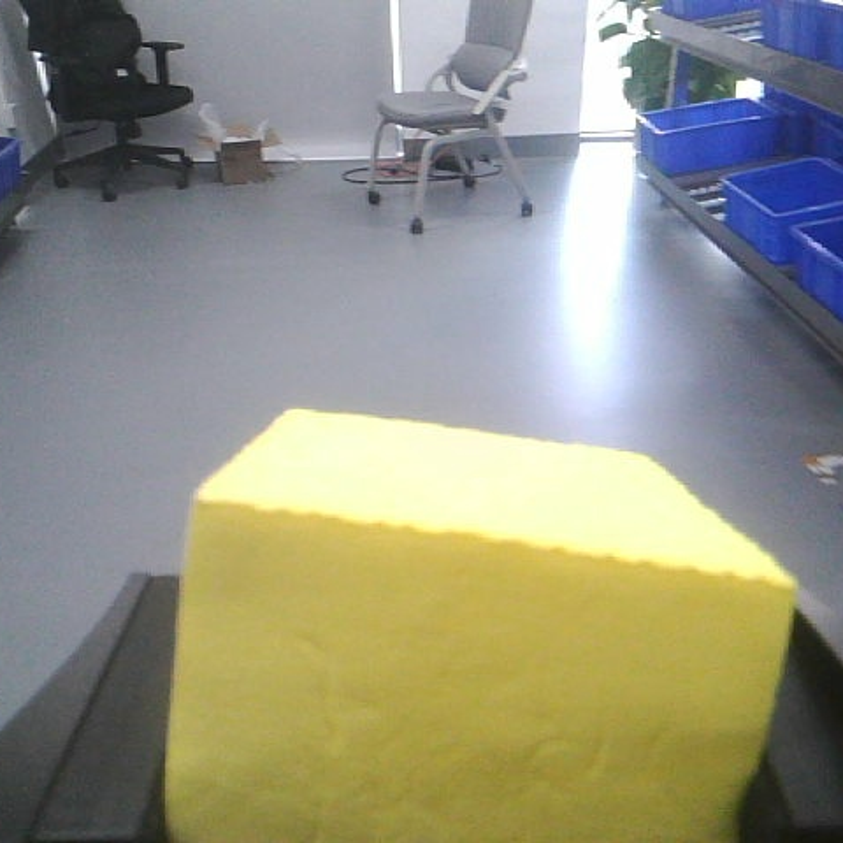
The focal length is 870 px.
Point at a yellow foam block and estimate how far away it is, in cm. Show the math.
Pixel: (469, 615)
Endpoints: (177, 620), (781, 675)
Size in the image = sqrt((781 - 177)**2 + (675 - 620)**2) = 606 px
Real size ~ 5.5 cm
Distance from the camera = focal length * real size / size in the image = 870 * 5.5 / 606 = 7.9 cm
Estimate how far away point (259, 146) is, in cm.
406.6
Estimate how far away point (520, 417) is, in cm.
222.6
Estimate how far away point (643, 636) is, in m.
0.076
